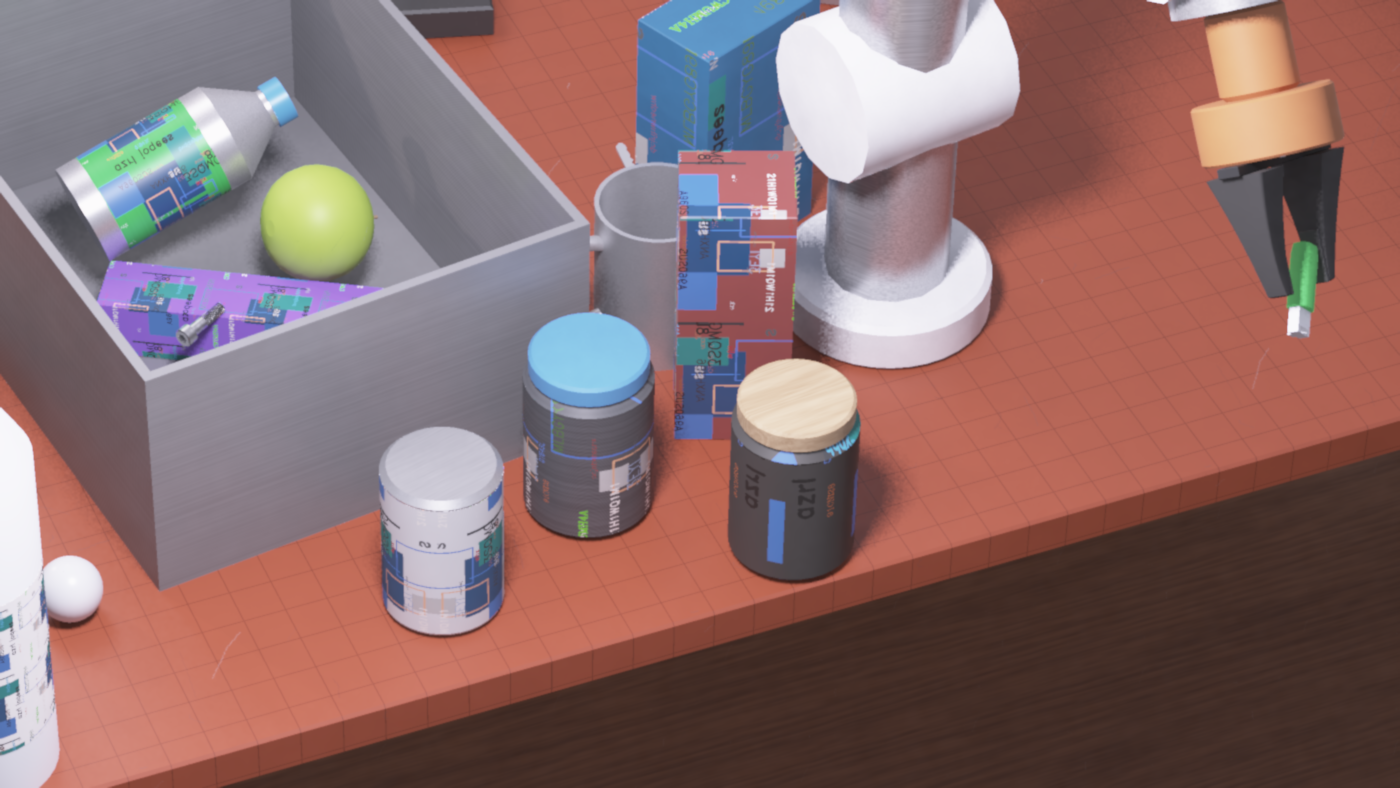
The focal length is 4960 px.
Operator: please estimate depth for pixel 79,372
(in metres) Round it.
Robot: The depth is 3.0m.
Operator: Distance from camera to the box @ 730,279: does it exceed 5.3m? Answer yes or no.
Robot: No.
Operator: how far away is the ball @ 72,588 from the camera in this shot
(in metres) Round it.
Robot: It's roughly 3.0m from the lens.
